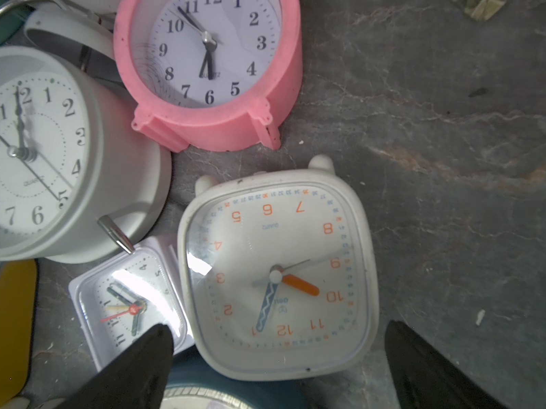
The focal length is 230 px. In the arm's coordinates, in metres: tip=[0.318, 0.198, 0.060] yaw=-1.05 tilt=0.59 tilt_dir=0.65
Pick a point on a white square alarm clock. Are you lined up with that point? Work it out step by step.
White square alarm clock: at (276, 273)
Where the gripper would land: (282, 318)
Gap right in the picture ~ -0.003 m
Gap up in the picture ~ 0.021 m
Picture right, in the arm's axes = (cos(yaw), sin(yaw)) = (cos(-1.05), sin(-1.05)) = (0.498, -0.867)
Picture up, in the arm's axes = (-sin(yaw), cos(yaw)) = (0.867, 0.498)
Move = gap right * picture right + gap up * picture up = -0.003 * (0.498, -0.867) + 0.021 * (0.867, 0.498) = (0.017, 0.013) m
Target = tip + move = (0.318, 0.198) + (0.017, 0.013) = (0.335, 0.211) m
Length of the move = sqrt(0.017**2 + 0.013**2) = 0.021 m
Lined up (within 0.02 m)? 0.021 >= 0.02, so no
